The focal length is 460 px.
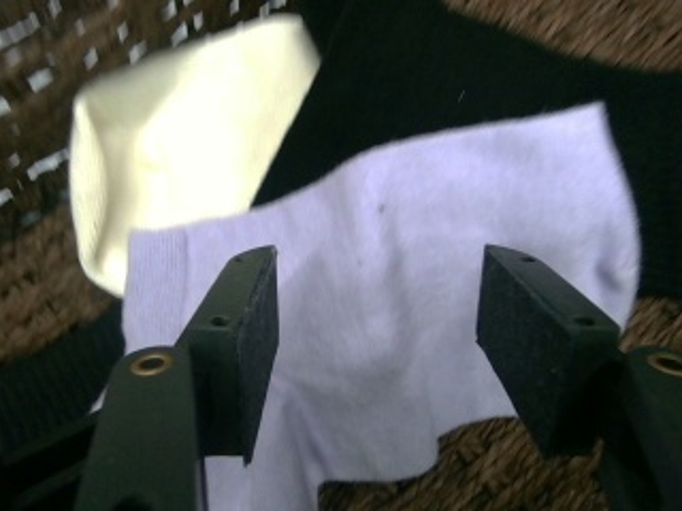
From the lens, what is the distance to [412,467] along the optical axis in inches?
4.77

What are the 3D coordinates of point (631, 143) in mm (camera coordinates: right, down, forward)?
(89, -34, 143)

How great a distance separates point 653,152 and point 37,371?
0.639 ft

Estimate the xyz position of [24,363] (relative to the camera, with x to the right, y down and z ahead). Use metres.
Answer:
(-0.092, 0.031, 0.132)

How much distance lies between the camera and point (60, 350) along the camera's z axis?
0.13 m

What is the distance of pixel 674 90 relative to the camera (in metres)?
0.14

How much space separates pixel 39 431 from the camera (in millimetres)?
128

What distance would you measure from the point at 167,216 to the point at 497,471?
0.396 feet

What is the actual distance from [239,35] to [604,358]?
0.13m

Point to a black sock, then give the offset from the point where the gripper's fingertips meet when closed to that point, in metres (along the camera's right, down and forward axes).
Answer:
[518, 96], offset (0.041, -0.050, 0.011)

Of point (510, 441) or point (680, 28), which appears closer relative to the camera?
point (510, 441)

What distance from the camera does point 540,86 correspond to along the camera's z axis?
13.0 cm

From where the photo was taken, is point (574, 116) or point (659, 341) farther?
point (659, 341)

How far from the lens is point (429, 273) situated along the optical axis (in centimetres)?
11.5

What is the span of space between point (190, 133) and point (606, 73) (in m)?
0.13

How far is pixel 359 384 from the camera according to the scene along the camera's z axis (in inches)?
4.70

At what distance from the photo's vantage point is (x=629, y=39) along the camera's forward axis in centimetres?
16.0

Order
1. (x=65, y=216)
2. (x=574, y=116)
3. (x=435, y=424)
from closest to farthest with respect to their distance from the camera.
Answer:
(x=574, y=116) → (x=435, y=424) → (x=65, y=216)

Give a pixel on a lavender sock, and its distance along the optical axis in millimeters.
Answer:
(433, 245), 115 millimeters
